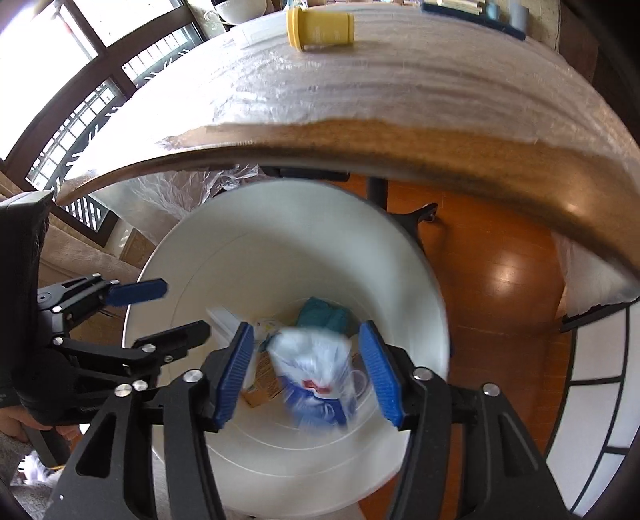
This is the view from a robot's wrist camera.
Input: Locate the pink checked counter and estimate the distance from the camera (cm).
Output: I don't see any pink checked counter in this image.
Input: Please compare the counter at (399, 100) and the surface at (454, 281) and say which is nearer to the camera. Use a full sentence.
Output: The nearer to the camera, of the counter at (399, 100) and the surface at (454, 281), is the counter at (399, 100).
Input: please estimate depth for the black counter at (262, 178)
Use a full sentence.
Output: I'd need a view that shows the black counter, and this one doesn't.
